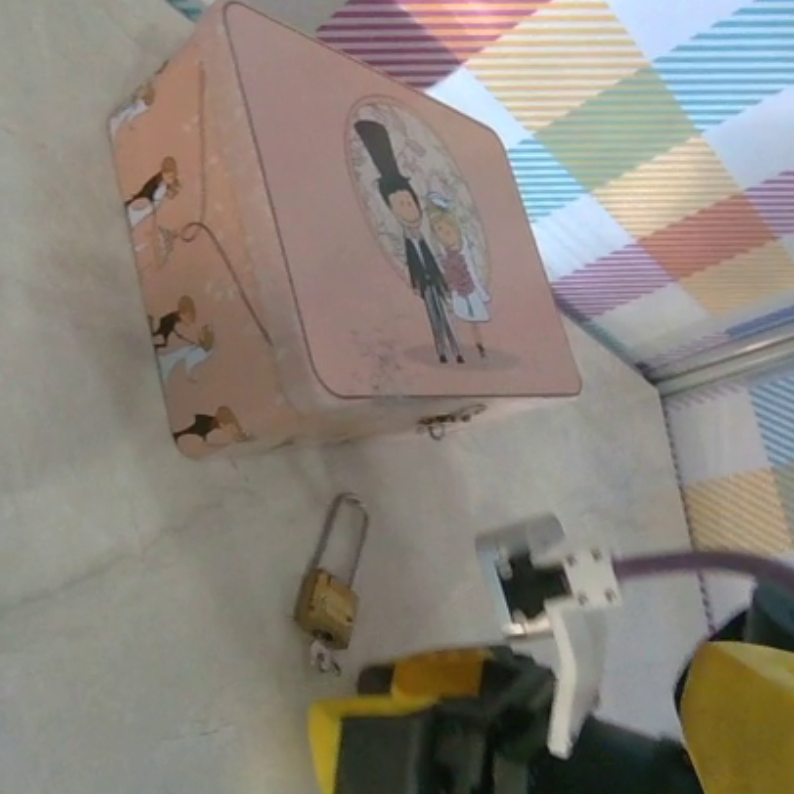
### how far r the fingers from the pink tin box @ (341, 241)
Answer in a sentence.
The pink tin box @ (341, 241) sits 244 mm from the gripper's fingertips.

